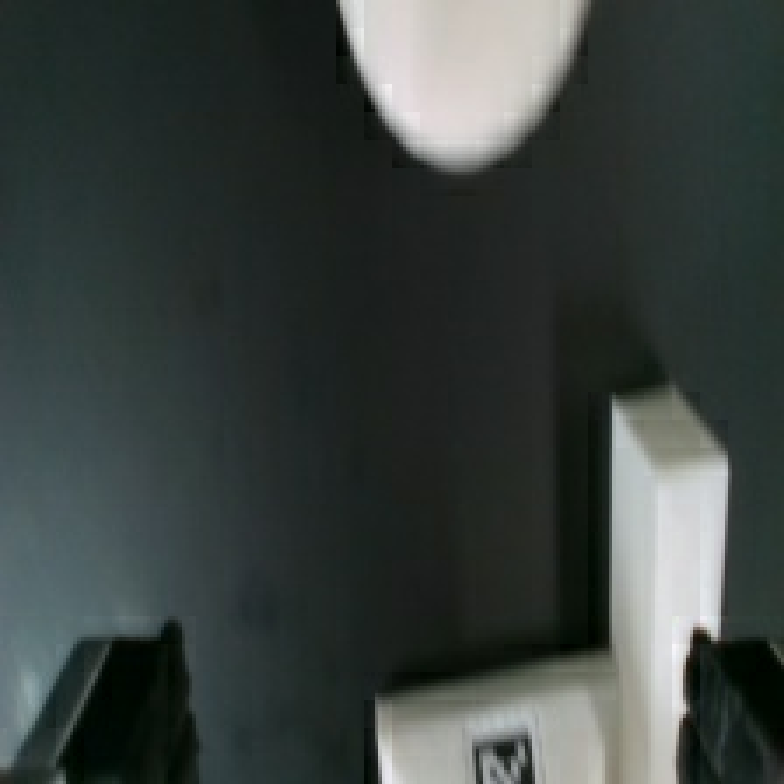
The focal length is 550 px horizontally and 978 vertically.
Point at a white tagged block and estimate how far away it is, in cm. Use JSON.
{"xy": [670, 477], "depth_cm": 15.6}
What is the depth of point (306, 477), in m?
0.182
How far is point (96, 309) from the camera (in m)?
0.167
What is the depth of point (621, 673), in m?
0.192
